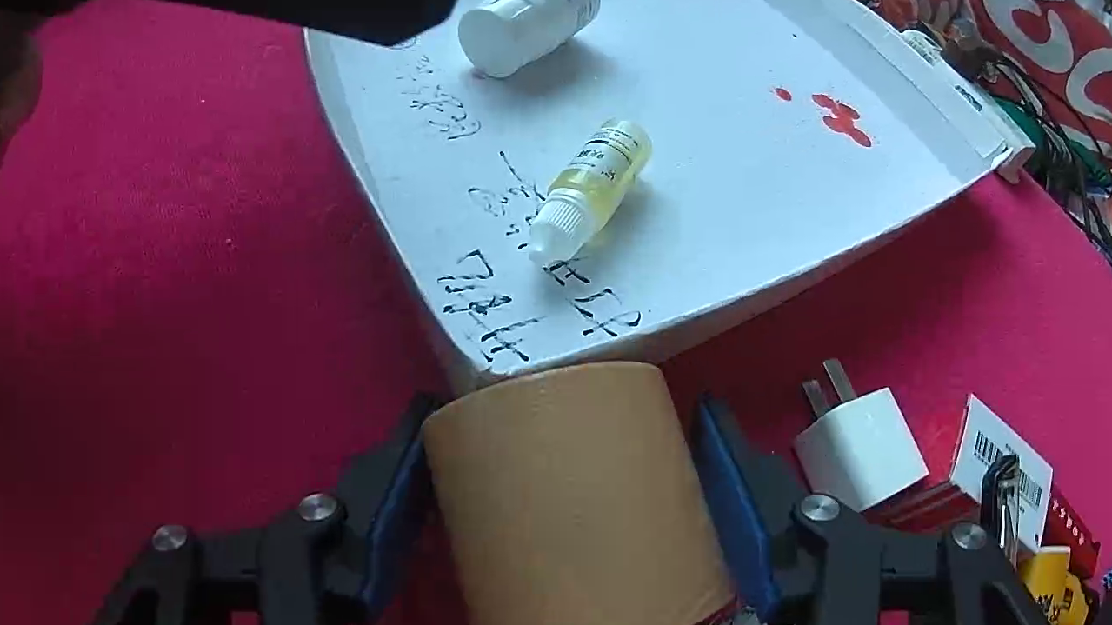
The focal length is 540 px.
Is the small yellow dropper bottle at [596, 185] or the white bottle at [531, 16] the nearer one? small yellow dropper bottle
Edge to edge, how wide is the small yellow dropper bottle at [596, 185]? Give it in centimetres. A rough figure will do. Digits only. 2
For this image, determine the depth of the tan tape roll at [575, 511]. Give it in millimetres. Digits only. 79
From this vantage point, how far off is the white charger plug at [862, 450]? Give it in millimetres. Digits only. 115
